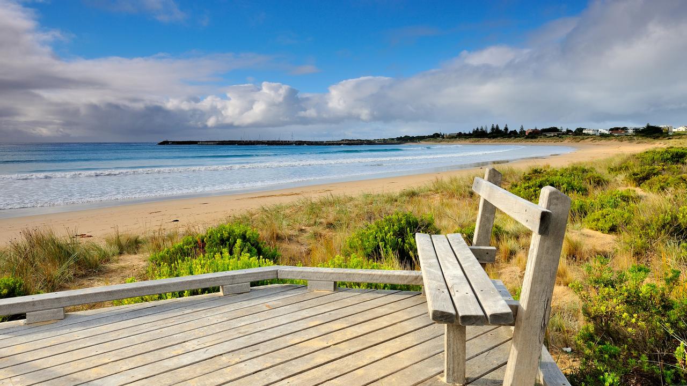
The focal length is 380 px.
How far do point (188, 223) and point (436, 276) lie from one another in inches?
320

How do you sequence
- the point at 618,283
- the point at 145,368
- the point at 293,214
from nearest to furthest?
the point at 145,368 < the point at 618,283 < the point at 293,214

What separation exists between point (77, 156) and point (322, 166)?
116ft

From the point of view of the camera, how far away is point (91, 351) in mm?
2768

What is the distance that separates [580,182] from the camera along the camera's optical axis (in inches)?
405

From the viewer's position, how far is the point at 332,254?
20.4 ft

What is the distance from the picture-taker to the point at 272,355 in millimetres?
2695

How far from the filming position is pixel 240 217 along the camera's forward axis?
9.70m

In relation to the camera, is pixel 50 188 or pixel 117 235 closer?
pixel 117 235

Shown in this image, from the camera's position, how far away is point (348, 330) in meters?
3.04

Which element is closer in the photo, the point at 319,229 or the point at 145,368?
the point at 145,368

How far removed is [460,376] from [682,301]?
193cm

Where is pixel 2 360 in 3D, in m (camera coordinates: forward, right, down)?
(2.65, -2.34, 1.15)

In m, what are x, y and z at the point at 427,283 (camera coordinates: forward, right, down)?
(2.36, 0.52, 0.56)

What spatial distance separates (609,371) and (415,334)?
1.27 meters

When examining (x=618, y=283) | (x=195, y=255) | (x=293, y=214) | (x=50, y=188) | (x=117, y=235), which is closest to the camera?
(x=618, y=283)

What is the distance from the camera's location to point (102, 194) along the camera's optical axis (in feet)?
53.8

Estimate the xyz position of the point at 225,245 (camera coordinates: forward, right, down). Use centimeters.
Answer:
(642, -197, 88)

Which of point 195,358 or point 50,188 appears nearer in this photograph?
point 195,358

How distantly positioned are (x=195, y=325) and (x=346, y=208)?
22.3ft

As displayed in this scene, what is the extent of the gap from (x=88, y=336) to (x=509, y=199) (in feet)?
10.7

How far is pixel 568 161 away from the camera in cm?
2620

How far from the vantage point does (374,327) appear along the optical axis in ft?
10.2
